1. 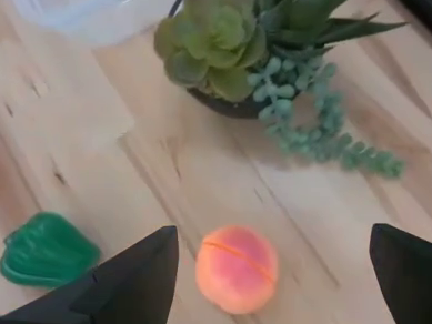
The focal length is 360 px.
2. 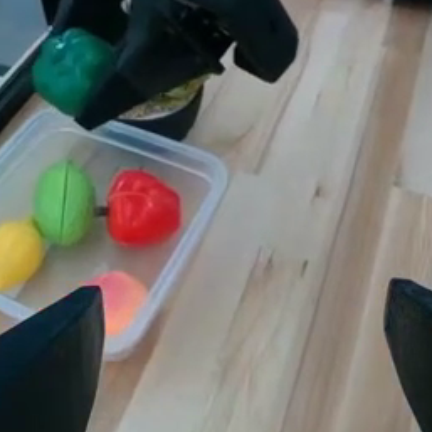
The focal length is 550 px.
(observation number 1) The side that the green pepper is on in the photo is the left.
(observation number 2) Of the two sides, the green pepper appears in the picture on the left.
